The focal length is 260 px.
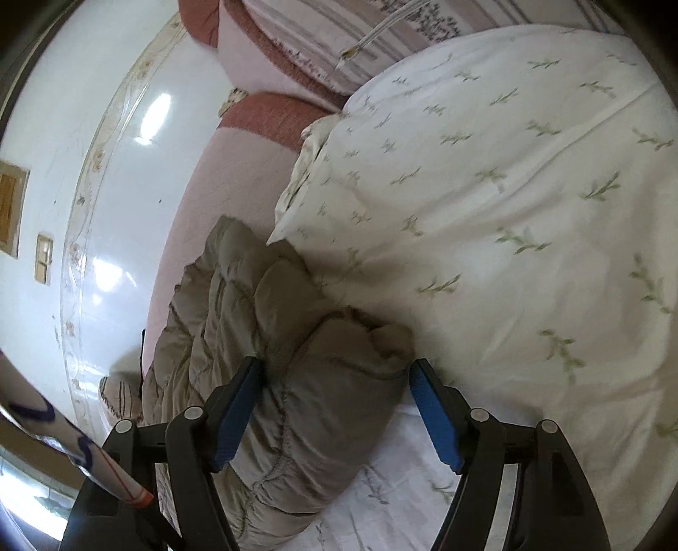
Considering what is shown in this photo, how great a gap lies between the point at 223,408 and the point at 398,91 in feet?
1.052

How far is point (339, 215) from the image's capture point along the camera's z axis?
0.239 m

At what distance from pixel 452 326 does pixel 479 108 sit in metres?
0.155

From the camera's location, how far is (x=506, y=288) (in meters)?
0.097

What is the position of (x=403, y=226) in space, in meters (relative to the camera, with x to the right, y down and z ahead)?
(0.045, -0.043, 0.164)

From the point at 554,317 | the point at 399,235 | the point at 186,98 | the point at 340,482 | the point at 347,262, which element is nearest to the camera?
the point at 554,317

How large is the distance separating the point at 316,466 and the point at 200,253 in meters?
0.433

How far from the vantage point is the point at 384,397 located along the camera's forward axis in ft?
0.355

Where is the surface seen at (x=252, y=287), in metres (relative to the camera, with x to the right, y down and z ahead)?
(-0.046, -0.002, 0.140)

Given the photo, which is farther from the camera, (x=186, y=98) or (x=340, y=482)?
(x=186, y=98)

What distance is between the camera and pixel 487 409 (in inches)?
3.38

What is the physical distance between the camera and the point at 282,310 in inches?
4.80

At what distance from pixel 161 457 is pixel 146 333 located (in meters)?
0.646

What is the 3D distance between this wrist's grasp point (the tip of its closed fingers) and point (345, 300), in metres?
0.066

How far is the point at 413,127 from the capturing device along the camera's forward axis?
7.39 inches

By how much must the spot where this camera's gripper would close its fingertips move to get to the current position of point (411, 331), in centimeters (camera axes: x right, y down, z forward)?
(4.0, -1.6, 0.4)

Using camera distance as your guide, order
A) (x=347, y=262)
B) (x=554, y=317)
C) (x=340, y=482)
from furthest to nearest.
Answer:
(x=347, y=262) > (x=340, y=482) > (x=554, y=317)

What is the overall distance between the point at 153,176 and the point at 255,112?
402mm

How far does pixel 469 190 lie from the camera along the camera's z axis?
0.128 m

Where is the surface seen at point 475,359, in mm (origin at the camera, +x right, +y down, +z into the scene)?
(61, 30, 99)

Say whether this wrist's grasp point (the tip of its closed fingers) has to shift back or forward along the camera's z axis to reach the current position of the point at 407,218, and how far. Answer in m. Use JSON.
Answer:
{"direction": "forward", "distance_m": 0.034}

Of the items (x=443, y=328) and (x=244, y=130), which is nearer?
(x=443, y=328)

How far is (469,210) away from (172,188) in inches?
29.41

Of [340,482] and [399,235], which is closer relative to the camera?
[340,482]

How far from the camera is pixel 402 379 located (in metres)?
0.112

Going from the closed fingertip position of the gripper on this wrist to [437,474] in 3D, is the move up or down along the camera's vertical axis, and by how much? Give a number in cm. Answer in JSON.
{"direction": "down", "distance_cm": 4.5}

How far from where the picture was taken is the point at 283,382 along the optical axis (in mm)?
110
